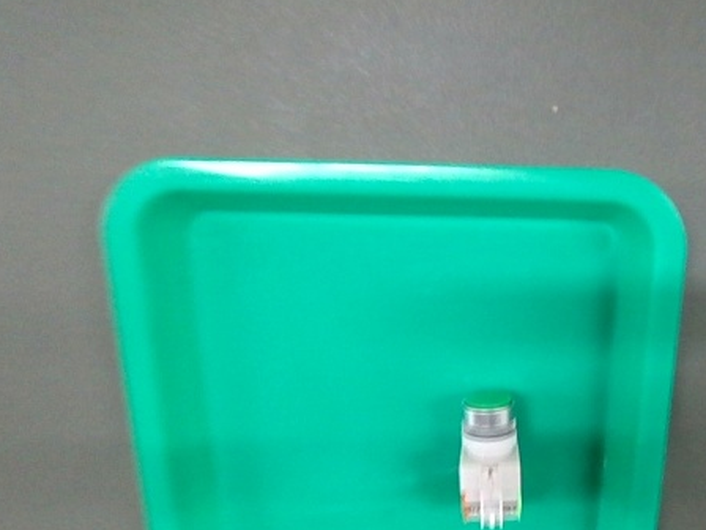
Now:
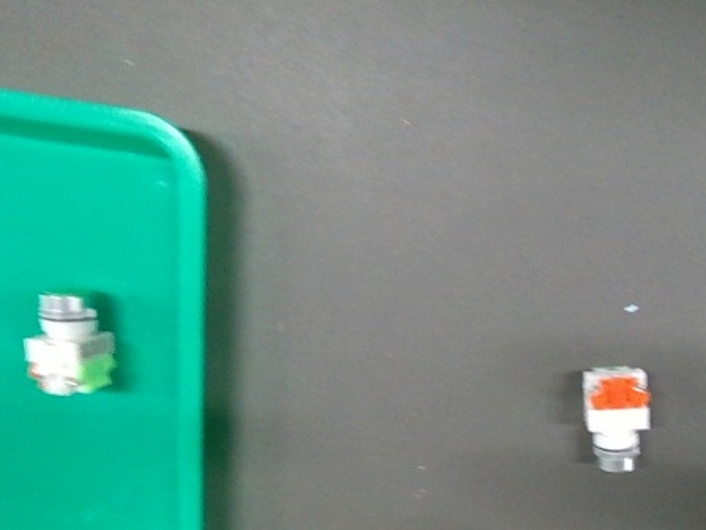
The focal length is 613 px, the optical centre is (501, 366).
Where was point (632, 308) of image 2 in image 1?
out of view
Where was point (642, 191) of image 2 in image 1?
out of view
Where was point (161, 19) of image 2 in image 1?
[605, 51]
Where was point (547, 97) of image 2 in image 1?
out of view
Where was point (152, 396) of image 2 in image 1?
[562, 505]
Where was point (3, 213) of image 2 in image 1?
[391, 311]
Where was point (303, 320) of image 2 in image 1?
out of view
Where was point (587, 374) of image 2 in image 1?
out of view
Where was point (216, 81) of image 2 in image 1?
[669, 120]
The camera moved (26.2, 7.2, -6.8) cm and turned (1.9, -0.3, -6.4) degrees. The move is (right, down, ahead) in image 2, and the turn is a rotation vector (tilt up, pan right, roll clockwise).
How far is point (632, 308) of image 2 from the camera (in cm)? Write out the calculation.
In image 1: out of view, so can't triangulate
Depth by eye: about 38.9 cm
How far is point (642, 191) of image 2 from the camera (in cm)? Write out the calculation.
In image 1: out of view, so can't triangulate
Depth by eye: about 37.0 cm
